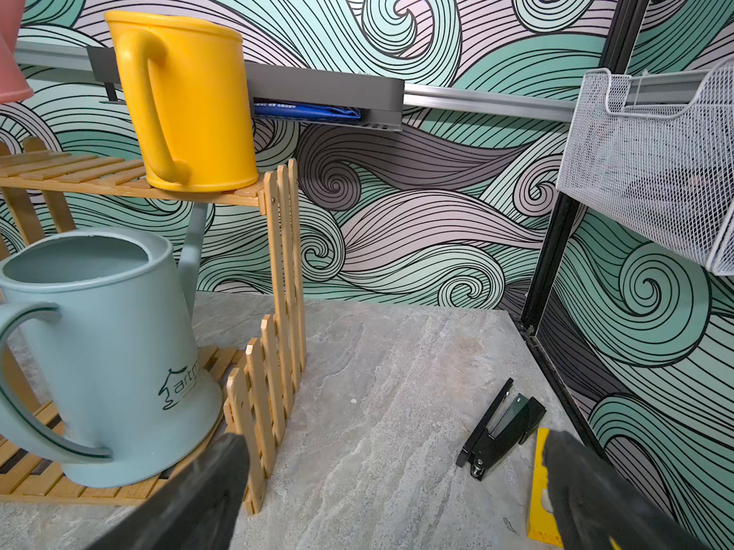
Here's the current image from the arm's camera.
Estimate depth: the point at (712, 428). Measure in m. Roughly is fine.

Around 0.31 metres.

How far off is the point at (261, 37) from the point at (694, 413)? Measure in m. Roughly is fine.

Around 0.79 metres.

Camera-to-point at (261, 37) range? Measure in m. Roughly is fine.

Around 0.54 metres.

Let me check the distance from the point at (21, 465) to the point at (158, 220). Measure in m. Roughly is fine.

Around 0.43 metres.

Is the point at (614, 232) at a shallower depth than the point at (354, 314)? Return a boolean.

True

